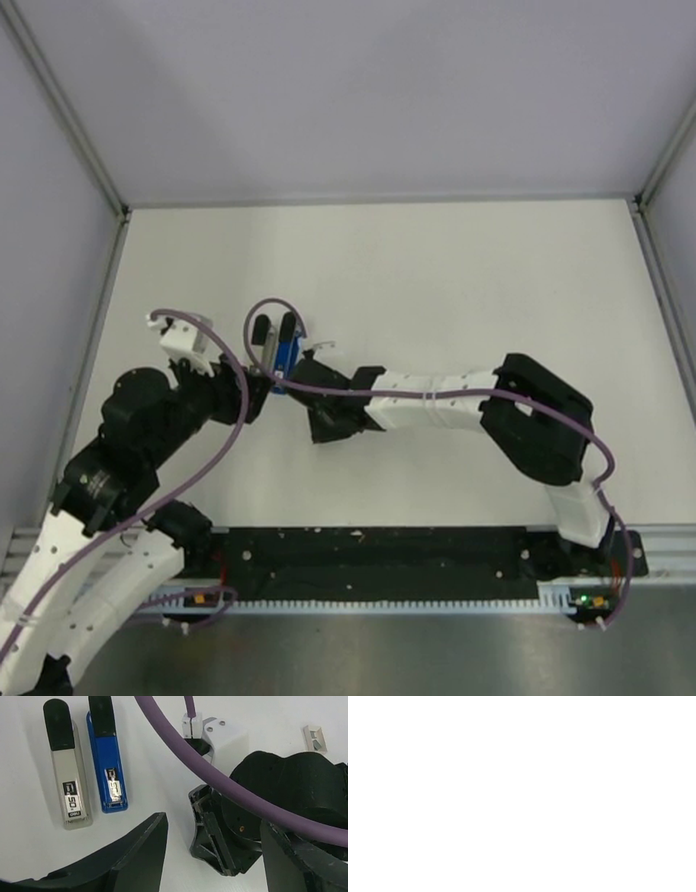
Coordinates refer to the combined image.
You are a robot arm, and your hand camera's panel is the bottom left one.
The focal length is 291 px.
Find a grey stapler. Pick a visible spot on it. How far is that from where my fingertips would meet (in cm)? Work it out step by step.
Where the fingertips would meet: at (212, 822), depth: about 14.9 cm
Grey stapler: at (66, 776), depth: about 32.4 cm
Ahead = object depth - fingertip depth = 32.4 - 14.9 = 17.5 cm
Right of the fingertips: about -16.2 cm
Down from the fingertips: about -2.9 cm
Straight-line distance = sqrt(ahead^2 + right^2 + down^2) = sqrt(17.5^2 + (-16.2)^2 + (-2.9)^2) = 24.0 cm
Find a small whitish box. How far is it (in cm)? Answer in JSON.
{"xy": [314, 739], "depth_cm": 52.4}
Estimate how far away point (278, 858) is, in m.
0.109
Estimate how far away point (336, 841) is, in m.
0.116
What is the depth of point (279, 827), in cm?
11.8
